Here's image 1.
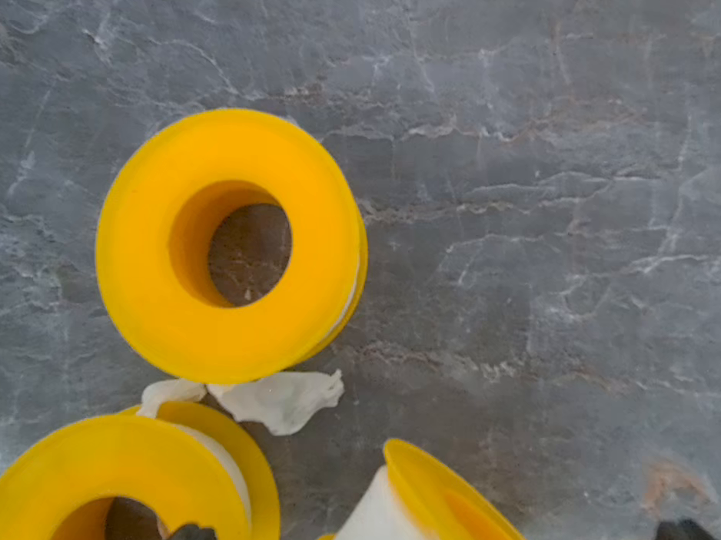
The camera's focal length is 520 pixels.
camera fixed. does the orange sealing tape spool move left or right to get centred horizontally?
Right
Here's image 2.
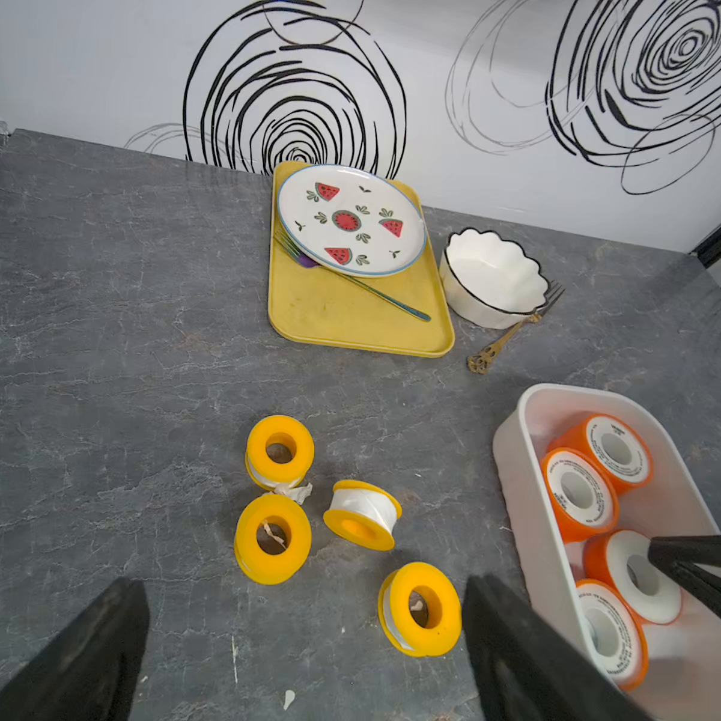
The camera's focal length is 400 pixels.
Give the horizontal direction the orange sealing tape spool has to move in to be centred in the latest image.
Left
